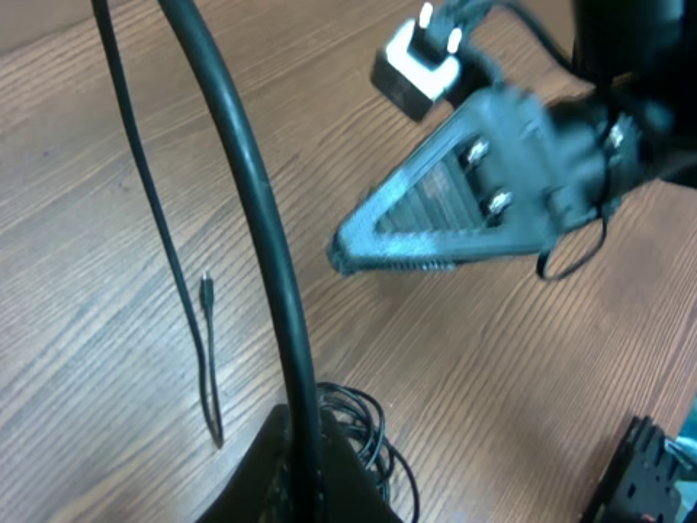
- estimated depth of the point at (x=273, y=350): 0.442 meters
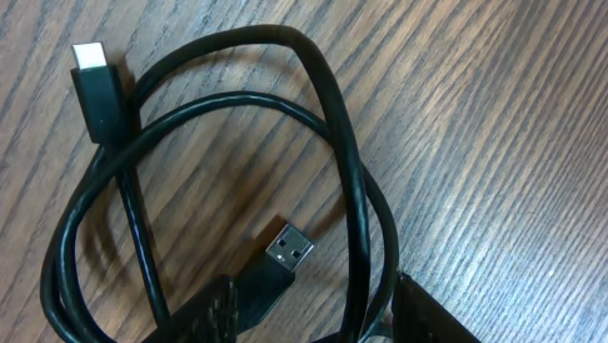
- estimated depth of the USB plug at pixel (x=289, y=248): 0.140 meters
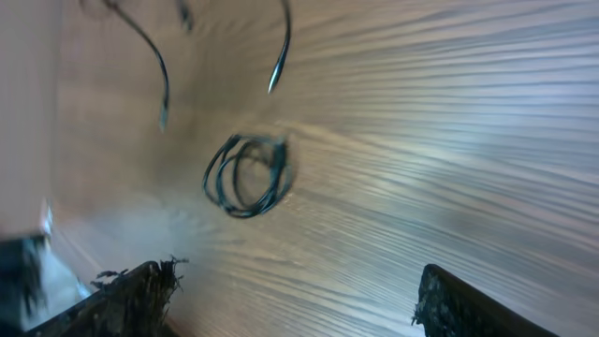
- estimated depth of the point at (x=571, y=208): 0.223 meters
